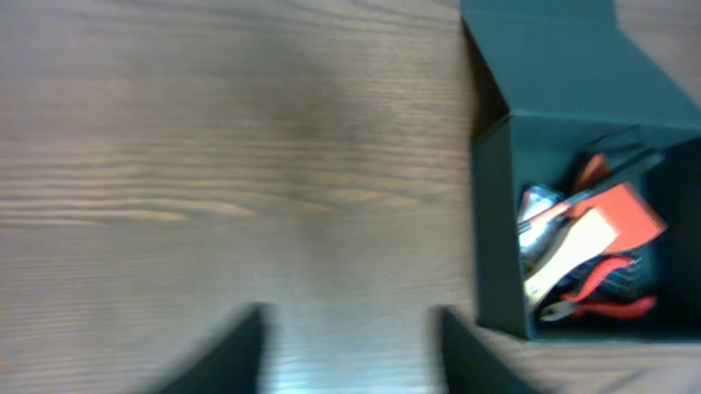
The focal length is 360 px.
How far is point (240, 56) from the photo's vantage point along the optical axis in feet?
1.18

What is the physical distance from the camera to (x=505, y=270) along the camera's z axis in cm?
28.6

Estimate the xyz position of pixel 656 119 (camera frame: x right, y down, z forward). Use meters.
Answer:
(0.268, -0.069, 0.311)

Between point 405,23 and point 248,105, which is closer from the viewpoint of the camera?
point 248,105

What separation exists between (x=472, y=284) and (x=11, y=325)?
398mm

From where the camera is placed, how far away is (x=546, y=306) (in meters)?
0.33

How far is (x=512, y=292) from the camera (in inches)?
10.79

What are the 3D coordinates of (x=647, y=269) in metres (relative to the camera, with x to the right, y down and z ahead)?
(0.303, 0.074, 0.362)

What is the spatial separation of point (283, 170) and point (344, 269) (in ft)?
0.36

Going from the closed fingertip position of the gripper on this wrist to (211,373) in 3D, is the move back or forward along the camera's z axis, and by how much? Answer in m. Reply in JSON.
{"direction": "back", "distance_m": 0.036}

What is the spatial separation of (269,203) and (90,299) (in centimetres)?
17.0

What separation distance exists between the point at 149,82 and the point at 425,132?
0.911 feet

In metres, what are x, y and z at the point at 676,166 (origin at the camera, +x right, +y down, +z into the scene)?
(0.315, -0.030, 0.344)

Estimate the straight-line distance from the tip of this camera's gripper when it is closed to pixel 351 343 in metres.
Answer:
0.24

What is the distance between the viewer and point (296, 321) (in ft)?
1.04

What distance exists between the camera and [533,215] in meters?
0.35

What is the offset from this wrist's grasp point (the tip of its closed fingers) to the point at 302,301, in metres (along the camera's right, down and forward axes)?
(-0.045, 0.060, 0.225)

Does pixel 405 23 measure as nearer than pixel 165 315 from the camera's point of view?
No

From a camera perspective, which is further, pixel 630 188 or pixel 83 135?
pixel 630 188

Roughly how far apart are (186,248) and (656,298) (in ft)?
1.51

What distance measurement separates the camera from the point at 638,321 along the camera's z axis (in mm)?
331

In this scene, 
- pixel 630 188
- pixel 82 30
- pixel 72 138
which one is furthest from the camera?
pixel 630 188

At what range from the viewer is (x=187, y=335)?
30.3cm

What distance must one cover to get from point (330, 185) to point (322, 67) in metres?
0.13

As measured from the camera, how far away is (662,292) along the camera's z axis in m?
0.36

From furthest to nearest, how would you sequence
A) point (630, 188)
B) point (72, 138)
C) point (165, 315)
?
1. point (630, 188)
2. point (72, 138)
3. point (165, 315)

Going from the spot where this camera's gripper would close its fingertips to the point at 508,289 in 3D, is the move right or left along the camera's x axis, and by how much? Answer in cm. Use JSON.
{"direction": "right", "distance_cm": 12.4}
